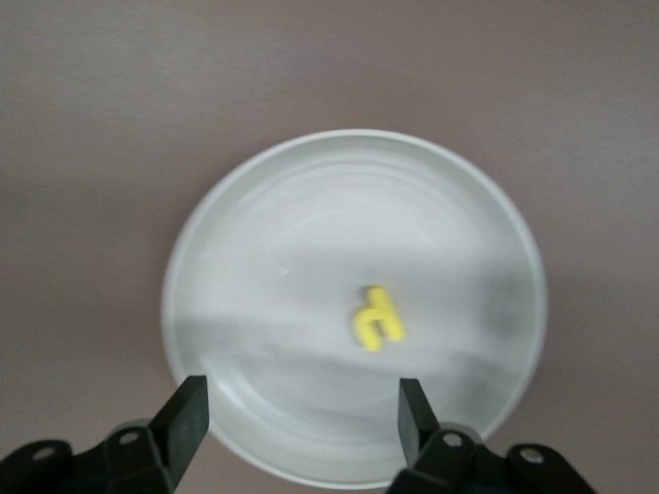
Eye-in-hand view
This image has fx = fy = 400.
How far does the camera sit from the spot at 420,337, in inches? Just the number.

9.1

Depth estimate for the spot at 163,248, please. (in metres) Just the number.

0.225

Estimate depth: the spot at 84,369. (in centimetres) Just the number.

23.8

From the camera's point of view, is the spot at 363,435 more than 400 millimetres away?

no

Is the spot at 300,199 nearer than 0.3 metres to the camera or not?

yes

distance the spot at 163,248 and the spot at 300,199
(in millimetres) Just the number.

84

